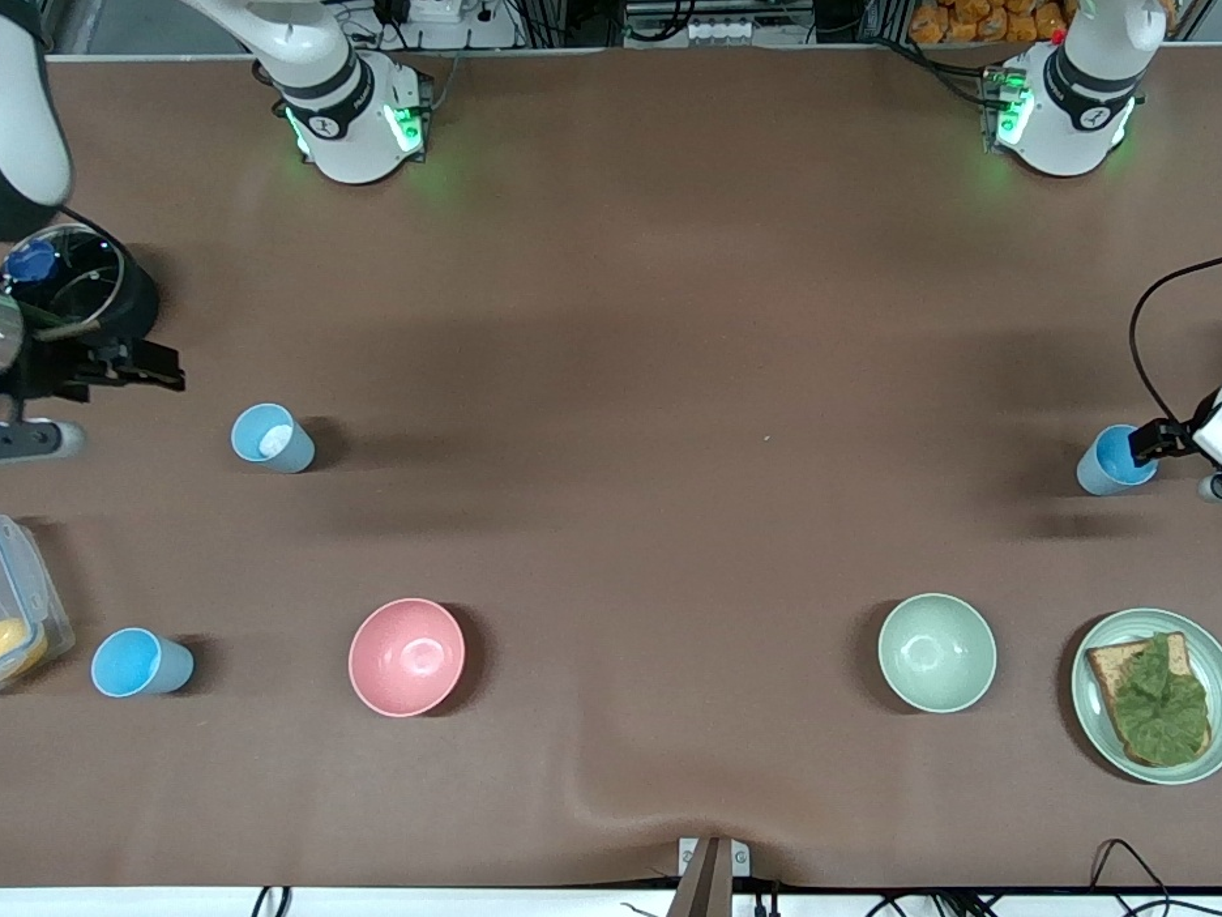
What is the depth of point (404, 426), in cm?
114.9
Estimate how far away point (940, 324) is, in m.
1.180
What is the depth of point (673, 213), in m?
1.238
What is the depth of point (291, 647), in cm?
105.0
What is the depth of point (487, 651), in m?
1.042
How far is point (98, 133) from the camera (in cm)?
132.1
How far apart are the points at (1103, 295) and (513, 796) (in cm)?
100.4
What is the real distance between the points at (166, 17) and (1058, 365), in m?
2.586
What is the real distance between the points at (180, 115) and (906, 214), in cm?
112.5
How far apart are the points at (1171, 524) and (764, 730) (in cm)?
57.0
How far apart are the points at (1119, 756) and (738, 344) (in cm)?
67.8
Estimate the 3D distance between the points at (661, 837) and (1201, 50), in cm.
139.1
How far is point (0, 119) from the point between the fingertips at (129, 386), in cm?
33.9
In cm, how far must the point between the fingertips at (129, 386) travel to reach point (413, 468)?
37.1
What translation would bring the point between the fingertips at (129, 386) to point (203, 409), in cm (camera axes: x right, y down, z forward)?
-14.2, 0.6, 36.1
